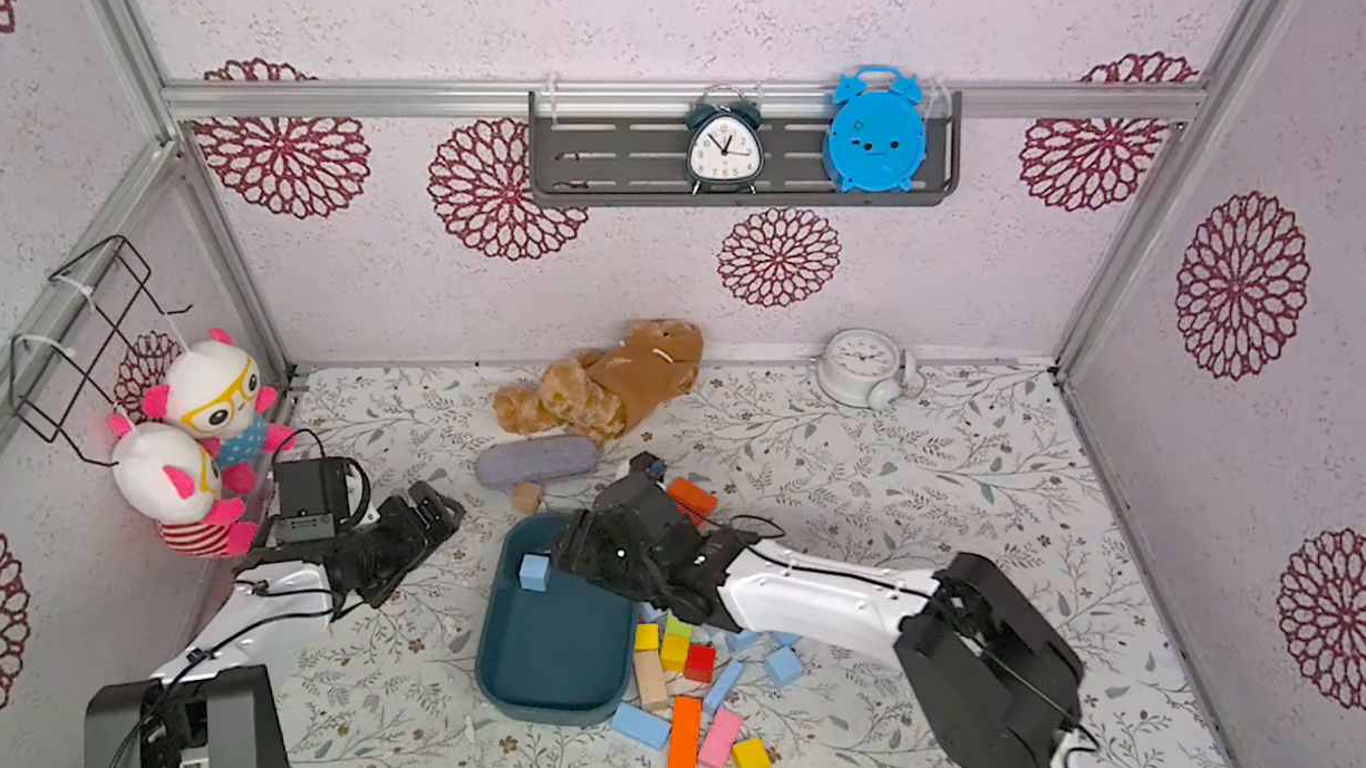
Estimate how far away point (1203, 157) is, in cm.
98.6
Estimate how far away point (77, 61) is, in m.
0.85
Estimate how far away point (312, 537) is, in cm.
72.2
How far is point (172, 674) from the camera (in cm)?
47.7
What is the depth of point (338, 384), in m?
1.22
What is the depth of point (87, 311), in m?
0.80
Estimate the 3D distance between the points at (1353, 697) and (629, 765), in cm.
70.2
